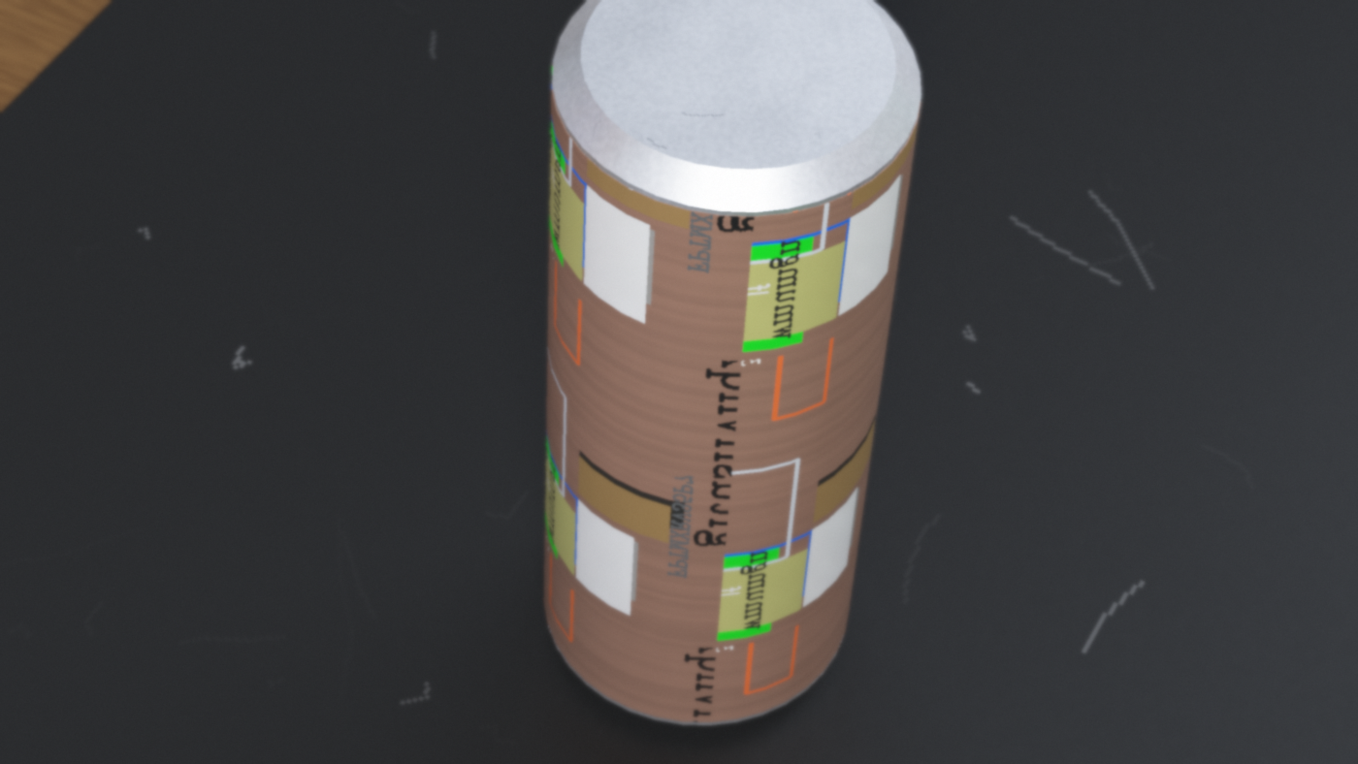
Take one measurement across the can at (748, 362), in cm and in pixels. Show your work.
Physical size ~ 5.2 cm
Opposite edges: (547, 359), (882, 364)
Size in the image = sqrt((882 - 547)**2 + (364 - 359)**2) = 335 px
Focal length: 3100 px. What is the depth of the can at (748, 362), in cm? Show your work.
Distance = focal length * physical size / size in the image = 3100 * 5.2 / 335 = 48.1 cm
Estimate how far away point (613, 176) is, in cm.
43.1
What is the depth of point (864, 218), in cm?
43.8
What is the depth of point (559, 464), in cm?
49.4
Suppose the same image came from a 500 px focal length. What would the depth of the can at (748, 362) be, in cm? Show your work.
Distance = focal length * physical size / size in the image = 500 * 5.2 / 335 = 7.8 cm
